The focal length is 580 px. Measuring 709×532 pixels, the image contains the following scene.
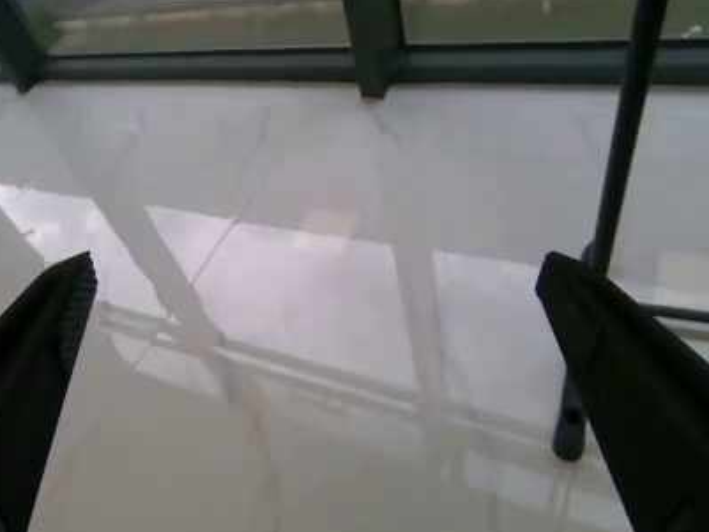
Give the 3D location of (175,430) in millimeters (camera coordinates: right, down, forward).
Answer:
(-324, 298, 1002)

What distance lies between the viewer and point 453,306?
1106 millimetres

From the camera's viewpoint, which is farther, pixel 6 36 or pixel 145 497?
pixel 6 36

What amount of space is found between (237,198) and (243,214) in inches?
2.64

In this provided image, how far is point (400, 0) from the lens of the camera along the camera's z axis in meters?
1.485

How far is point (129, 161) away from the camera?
1.615 metres

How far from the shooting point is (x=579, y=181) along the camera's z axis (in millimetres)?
1264

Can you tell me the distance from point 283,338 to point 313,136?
0.636 metres

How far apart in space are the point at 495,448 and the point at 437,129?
0.812m

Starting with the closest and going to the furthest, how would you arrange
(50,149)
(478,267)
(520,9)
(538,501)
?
1. (538,501)
2. (478,267)
3. (520,9)
4. (50,149)

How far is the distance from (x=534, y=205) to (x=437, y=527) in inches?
26.68

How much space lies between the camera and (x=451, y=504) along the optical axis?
86.6cm

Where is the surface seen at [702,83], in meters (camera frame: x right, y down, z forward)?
(0.728, -0.386, 1.366)

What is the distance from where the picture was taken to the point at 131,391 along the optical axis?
107.2cm

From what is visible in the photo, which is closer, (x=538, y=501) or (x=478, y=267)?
(x=538, y=501)

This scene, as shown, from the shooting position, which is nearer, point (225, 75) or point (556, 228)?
point (556, 228)

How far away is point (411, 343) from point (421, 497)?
0.279 meters

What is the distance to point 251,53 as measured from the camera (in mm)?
1720

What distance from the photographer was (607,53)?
1.407m

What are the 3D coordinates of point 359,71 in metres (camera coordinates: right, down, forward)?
(0.006, -0.499, 1.520)

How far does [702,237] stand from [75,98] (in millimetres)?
1869

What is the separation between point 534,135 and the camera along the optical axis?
1378 mm

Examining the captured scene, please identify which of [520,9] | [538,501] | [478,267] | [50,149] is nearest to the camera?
[538,501]
